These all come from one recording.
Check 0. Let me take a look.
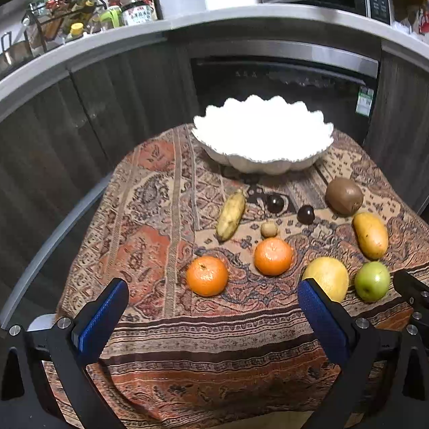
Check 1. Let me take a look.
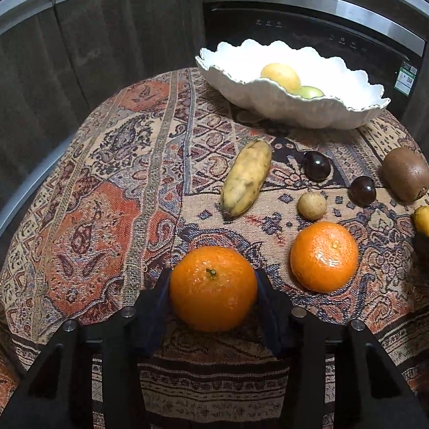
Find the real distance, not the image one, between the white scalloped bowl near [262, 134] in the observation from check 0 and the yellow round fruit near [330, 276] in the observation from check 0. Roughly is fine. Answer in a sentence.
Measured point to point, the white scalloped bowl near [262, 134] in the observation from check 0 and the yellow round fruit near [330, 276] in the observation from check 0 are 37 centimeters apart.
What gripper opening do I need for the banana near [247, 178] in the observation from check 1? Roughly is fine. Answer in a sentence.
Measured across, the banana near [247, 178] in the observation from check 1 comes to 3 centimeters.
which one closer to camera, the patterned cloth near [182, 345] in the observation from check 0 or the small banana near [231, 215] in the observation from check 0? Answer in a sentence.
Comparing the patterned cloth near [182, 345] in the observation from check 0 and the small banana near [231, 215] in the observation from check 0, the smaller distance from the camera belongs to the patterned cloth.
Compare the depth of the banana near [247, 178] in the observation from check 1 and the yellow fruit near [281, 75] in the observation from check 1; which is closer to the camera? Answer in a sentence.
When the banana near [247, 178] in the observation from check 1 and the yellow fruit near [281, 75] in the observation from check 1 are compared by distance to the camera, the closer is the banana.
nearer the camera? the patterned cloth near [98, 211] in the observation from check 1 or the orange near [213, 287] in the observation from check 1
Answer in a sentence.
In the depth comparison of the patterned cloth near [98, 211] in the observation from check 1 and the orange near [213, 287] in the observation from check 1, the closer one is the orange.
